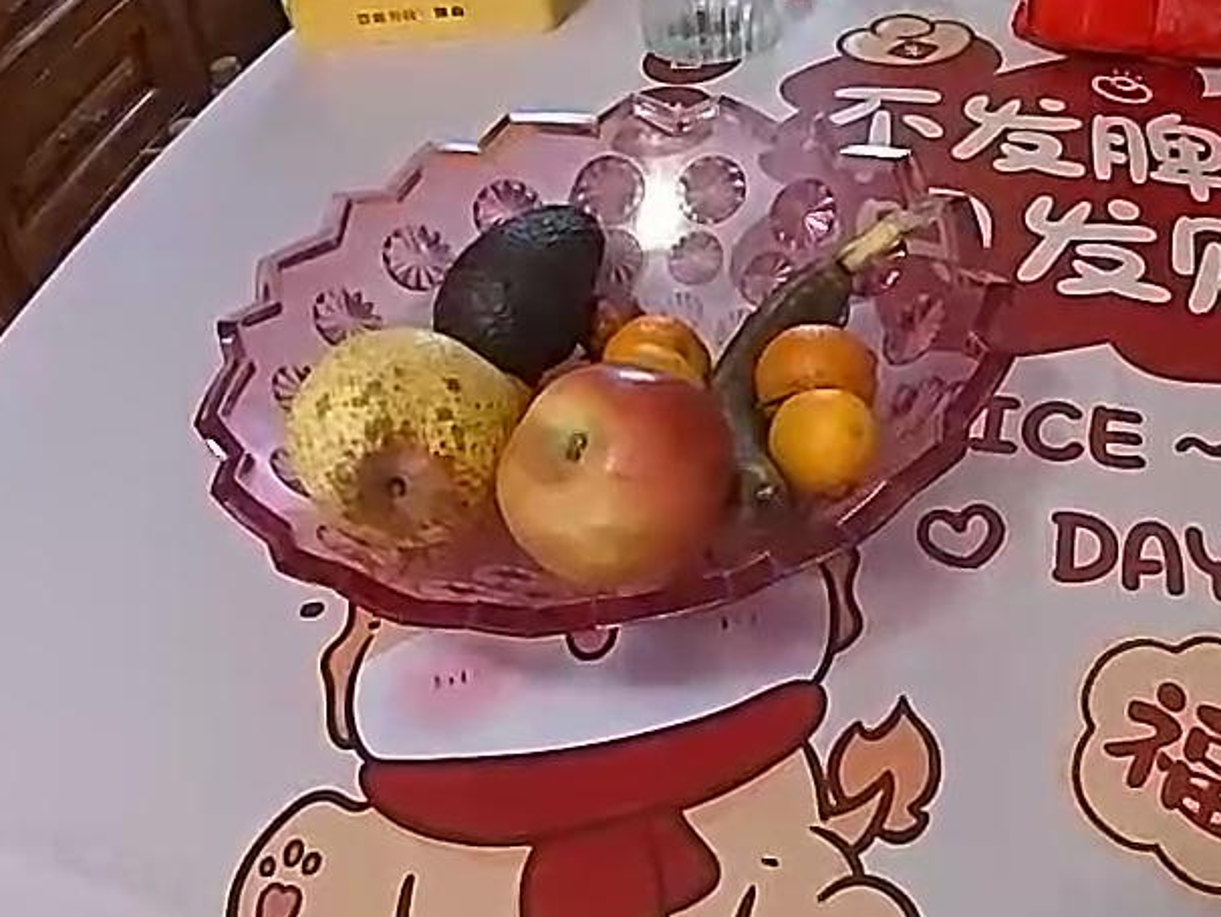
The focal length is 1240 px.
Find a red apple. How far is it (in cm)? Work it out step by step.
Pixel: (615, 470)
Edges: (497, 460), (729, 502)
Span in the image = sqrt((729 - 497)**2 + (502 - 460)**2) = 236 px
True span ~ 6.9 cm
Distance from the camera = focal length * true span / span in the image = 1240 * 6.9 / 236 = 36.3 cm
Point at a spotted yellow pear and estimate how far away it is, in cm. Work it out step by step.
Pixel: (399, 430)
Edges: (349, 528), (453, 340)
Span in the image = sqrt((453 - 349)**2 + (528 - 340)**2) = 215 px
True span ~ 6.5 cm
Distance from the camera = focal length * true span / span in the image = 1240 * 6.5 / 215 = 37.5 cm
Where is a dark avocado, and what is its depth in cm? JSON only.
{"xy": [520, 289], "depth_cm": 43.2}
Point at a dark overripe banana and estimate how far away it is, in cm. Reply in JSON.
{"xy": [744, 363], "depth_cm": 42.4}
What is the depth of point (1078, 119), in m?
0.602
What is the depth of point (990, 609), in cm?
40.8
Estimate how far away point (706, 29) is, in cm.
64.4
